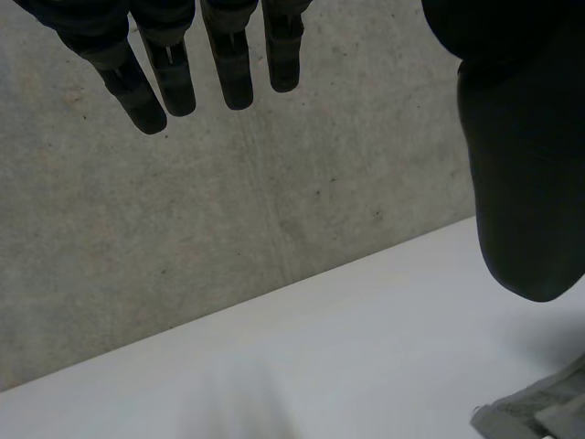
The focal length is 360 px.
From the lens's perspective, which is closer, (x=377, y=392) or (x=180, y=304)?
(x=377, y=392)

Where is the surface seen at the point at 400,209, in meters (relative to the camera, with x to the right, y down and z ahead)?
(0.223, -0.026, 0.746)

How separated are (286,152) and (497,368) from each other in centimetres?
46.9

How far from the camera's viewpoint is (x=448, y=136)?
0.76 m

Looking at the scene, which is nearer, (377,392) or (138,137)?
(377,392)

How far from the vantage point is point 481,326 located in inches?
15.94

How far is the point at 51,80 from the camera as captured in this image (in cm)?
54.0

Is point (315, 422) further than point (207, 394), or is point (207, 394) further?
point (207, 394)

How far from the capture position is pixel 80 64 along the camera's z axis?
549mm

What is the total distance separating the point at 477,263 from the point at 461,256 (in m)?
0.04

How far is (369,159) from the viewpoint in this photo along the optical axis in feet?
2.34

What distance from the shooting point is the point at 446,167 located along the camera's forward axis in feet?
2.53

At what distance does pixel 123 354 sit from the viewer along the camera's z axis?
575mm

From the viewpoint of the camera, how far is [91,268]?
22.91 inches

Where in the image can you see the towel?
[540,417]

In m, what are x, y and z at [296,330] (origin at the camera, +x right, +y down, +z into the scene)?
(0.005, 0.152, 0.505)

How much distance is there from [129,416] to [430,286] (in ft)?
1.40

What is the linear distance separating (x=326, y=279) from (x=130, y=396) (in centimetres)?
36.3
